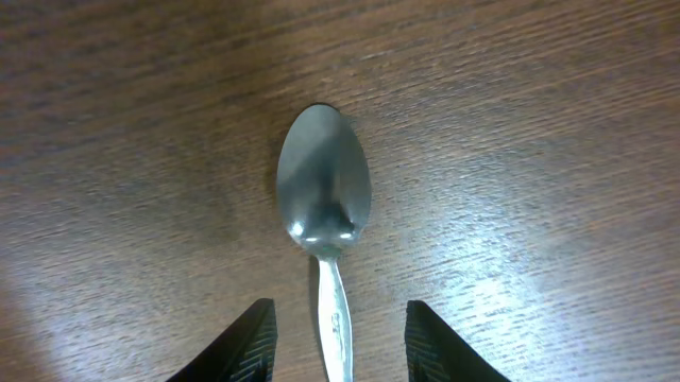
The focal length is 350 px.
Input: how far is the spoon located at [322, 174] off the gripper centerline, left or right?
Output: Left by 0.4cm.
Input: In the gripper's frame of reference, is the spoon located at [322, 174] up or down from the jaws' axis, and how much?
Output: Up by 3.3cm.
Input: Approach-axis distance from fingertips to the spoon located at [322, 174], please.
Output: 2.3cm.
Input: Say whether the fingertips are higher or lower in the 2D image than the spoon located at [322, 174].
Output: Lower.
